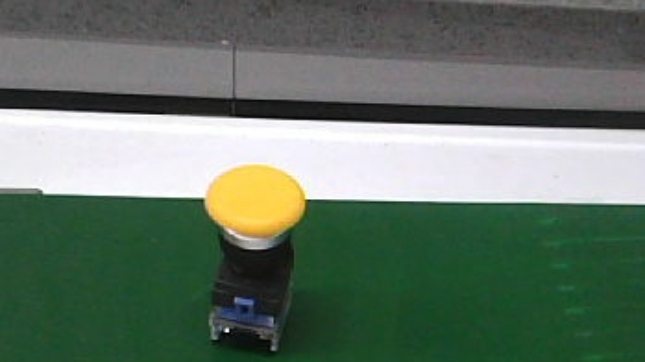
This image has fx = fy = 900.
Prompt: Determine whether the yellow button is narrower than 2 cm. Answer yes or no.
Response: No

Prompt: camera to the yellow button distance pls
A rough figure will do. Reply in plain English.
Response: Roughly 34 cm.

